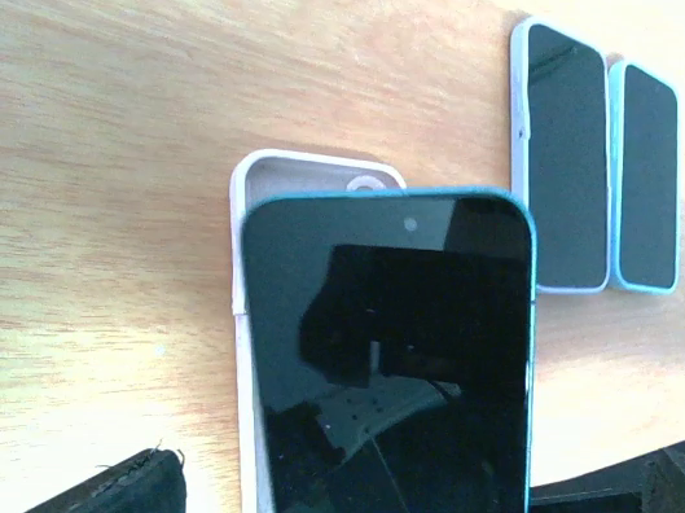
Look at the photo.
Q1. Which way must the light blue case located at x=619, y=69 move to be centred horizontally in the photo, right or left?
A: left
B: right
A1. A

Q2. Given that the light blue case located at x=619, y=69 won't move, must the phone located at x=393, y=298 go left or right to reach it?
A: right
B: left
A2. A

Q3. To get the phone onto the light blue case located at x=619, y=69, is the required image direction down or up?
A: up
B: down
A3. A

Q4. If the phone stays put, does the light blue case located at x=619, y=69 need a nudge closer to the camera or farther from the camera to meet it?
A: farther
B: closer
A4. B

